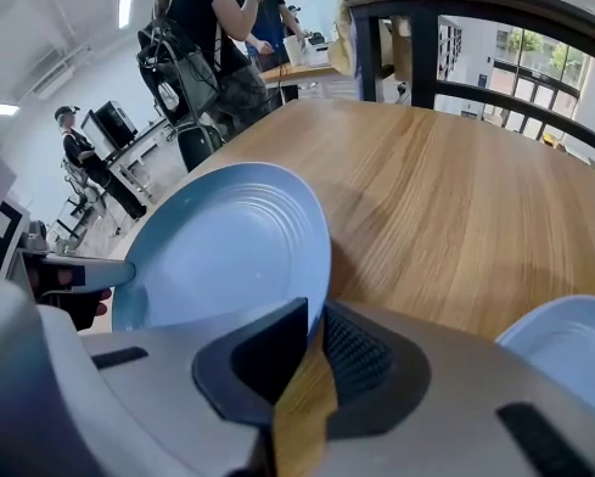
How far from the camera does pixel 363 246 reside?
160 millimetres

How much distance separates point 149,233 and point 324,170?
0.24 meters

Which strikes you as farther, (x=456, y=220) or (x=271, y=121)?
(x=271, y=121)

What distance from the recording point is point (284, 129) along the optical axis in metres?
0.33

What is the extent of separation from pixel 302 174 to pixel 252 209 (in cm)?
9.6

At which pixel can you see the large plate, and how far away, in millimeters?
(230,245), 181 millimeters

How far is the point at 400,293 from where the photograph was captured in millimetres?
130

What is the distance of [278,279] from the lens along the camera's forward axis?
15.5 cm

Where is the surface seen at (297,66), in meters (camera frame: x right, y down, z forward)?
(-0.026, -1.001, 0.789)

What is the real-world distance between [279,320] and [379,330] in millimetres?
44

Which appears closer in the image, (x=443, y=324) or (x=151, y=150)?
(x=443, y=324)

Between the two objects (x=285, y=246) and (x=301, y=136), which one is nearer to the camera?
(x=285, y=246)

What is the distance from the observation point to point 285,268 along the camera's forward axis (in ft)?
0.51

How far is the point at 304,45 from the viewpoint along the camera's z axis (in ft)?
2.55

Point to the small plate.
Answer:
[585,372]

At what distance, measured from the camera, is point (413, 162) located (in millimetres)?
190

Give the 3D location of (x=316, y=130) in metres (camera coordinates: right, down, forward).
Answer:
(0.033, -0.196, 0.294)

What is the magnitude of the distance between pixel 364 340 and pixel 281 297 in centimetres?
8.9

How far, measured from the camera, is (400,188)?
0.18m
